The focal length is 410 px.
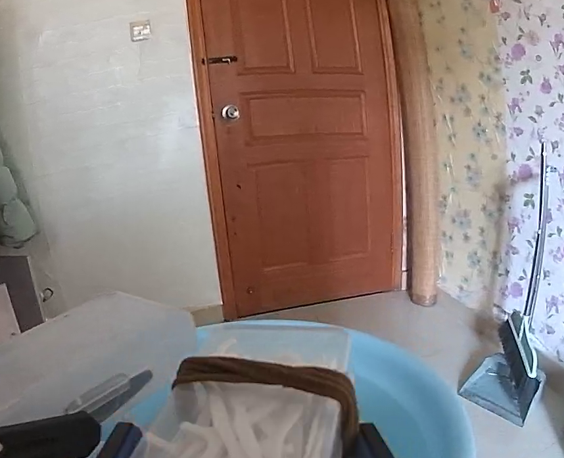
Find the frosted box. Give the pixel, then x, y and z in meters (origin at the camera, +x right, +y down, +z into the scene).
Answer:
[72, 359], at (-0.079, 0.046, 0.132)

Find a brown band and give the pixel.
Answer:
(269, 375)

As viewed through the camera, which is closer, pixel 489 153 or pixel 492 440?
pixel 492 440

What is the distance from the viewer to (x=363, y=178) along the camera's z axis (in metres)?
1.794

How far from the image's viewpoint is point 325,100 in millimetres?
1674

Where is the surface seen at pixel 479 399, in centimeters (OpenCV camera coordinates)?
(63.2, 49.2, 106.9)

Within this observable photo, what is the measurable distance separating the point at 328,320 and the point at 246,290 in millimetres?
380

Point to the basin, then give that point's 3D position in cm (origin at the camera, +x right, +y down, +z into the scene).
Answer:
(421, 412), at (8.5, 10.5, 21.2)

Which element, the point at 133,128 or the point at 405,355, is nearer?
the point at 405,355

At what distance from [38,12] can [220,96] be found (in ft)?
2.815

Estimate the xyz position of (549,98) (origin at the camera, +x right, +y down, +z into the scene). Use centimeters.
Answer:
(84.8, -46.9, 104.3)

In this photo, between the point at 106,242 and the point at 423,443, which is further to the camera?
the point at 106,242

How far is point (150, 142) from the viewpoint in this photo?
151.2cm

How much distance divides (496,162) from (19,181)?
71.02 inches

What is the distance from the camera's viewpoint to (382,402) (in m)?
0.245

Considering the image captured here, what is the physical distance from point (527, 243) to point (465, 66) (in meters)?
0.713

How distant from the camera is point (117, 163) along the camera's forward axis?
4.880ft

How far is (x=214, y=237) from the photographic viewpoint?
1661 mm

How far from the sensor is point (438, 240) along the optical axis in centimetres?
173.7

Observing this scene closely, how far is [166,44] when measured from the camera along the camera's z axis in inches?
57.07
